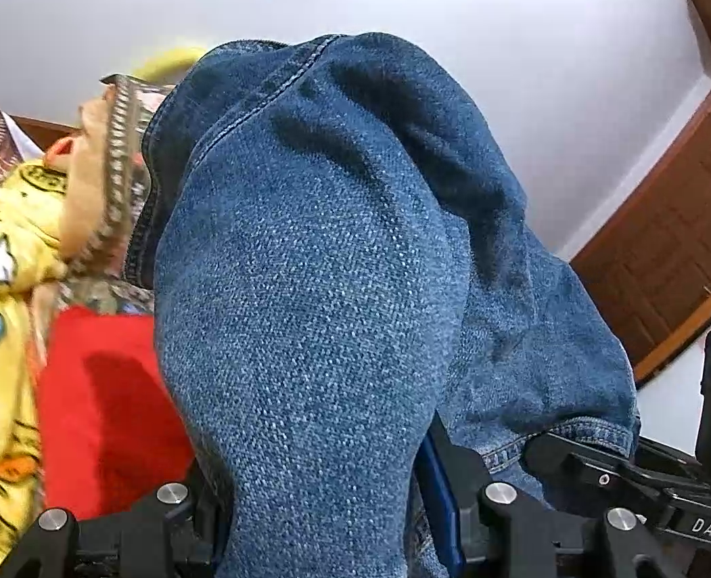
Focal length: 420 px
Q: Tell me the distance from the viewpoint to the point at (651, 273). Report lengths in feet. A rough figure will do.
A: 6 ft
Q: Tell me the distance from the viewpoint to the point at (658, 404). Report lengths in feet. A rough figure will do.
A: 3 ft
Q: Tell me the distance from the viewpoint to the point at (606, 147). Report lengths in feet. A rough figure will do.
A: 6 ft
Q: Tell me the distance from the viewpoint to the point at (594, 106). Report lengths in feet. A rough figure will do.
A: 5 ft
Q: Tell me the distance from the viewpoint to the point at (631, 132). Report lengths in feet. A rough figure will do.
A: 5 ft
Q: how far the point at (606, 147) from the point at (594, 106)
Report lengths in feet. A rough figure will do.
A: 1 ft
